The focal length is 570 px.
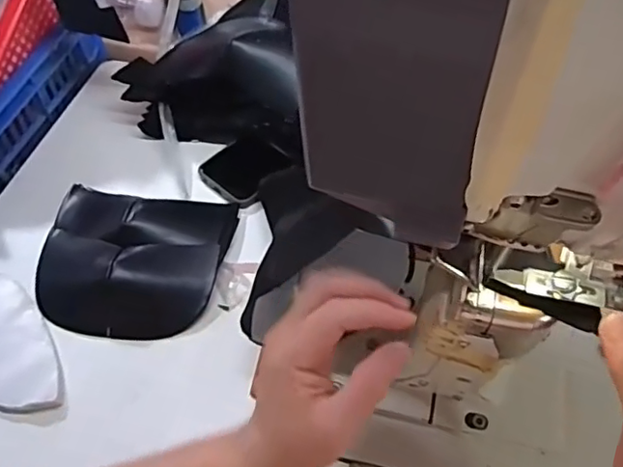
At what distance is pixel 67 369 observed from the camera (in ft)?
1.573

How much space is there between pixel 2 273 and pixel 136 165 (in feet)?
0.562

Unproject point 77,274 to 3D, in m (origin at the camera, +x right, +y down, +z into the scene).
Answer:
(-0.202, 0.034, 0.505)

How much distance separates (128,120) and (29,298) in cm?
22.7

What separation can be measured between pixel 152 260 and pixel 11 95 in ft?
0.845

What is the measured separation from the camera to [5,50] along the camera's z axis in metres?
0.577

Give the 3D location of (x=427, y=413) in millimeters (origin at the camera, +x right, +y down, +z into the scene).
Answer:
(91, 139, 450)

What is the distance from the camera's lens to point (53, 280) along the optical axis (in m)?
0.510

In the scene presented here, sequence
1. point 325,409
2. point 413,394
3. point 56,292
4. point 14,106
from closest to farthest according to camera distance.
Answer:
point 325,409 → point 413,394 → point 56,292 → point 14,106

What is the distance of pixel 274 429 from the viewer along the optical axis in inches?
12.45

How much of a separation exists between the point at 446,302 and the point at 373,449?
6.65 inches

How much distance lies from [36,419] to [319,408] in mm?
274

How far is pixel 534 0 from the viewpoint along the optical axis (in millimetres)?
118

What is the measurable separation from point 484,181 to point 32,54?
60.4 cm

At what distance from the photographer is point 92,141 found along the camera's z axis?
2.079 ft

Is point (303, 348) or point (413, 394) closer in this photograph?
point (303, 348)

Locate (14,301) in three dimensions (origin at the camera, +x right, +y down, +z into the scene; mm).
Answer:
(-261, 59, 515)

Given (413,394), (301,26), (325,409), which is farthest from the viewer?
(413,394)

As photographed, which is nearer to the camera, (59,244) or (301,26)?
(301,26)

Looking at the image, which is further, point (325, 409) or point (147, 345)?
point (147, 345)

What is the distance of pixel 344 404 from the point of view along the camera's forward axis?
30.3cm

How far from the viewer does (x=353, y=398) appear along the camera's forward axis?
0.995 feet

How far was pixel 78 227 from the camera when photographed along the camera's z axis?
1.702 feet
